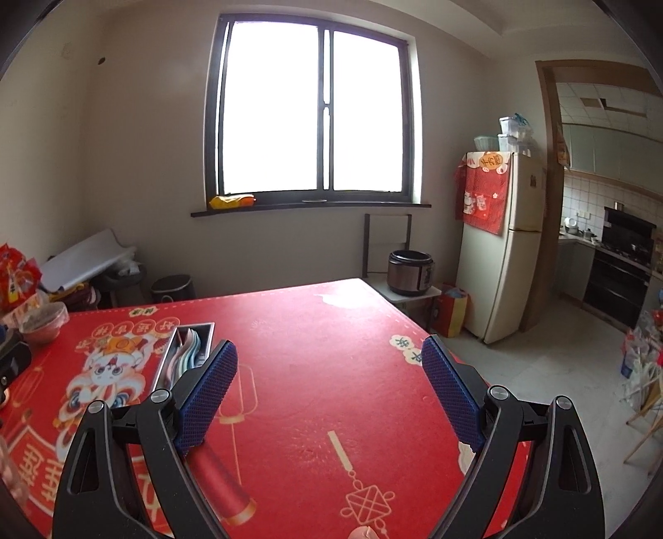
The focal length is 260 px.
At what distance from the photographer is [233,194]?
139.4cm

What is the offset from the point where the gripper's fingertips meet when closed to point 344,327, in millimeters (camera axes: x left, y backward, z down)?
(-40, -448, 82)

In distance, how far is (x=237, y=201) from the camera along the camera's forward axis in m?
1.295

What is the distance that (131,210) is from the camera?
1102mm

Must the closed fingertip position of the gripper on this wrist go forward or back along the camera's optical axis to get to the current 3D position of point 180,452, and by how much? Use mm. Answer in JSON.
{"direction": "back", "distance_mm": 76}

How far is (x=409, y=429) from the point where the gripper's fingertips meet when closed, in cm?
28.2

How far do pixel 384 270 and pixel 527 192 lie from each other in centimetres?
116.7

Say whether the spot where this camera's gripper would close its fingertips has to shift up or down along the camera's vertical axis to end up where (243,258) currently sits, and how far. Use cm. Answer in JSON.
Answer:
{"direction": "up", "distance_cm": 13.7}

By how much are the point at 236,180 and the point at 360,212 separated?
2.586 feet

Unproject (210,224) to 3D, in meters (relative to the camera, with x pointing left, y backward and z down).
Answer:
(0.641, -1.292, -0.282)

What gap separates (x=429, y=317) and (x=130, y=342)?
1.762m

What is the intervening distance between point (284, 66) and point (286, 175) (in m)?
0.763

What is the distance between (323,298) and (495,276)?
1376 mm

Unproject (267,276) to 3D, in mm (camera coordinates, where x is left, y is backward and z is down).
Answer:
(352, -1492, 6)

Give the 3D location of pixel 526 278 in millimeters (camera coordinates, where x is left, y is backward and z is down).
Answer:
(-1487, -1478, 23)

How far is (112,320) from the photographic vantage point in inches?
21.65

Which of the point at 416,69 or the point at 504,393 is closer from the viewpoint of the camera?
the point at 504,393

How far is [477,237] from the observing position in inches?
62.53

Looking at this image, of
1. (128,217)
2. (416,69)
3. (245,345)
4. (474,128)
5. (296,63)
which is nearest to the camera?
(245,345)

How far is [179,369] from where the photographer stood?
0.382 metres

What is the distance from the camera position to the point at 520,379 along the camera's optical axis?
1.217 metres

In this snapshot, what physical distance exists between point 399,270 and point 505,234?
785 mm

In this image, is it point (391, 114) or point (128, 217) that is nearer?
point (128, 217)

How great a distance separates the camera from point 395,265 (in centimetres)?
140.0

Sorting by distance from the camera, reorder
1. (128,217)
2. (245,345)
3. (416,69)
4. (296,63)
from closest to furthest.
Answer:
1. (245,345)
2. (128,217)
3. (296,63)
4. (416,69)

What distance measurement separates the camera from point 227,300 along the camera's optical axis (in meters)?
0.702

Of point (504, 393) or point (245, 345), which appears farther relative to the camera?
point (245, 345)
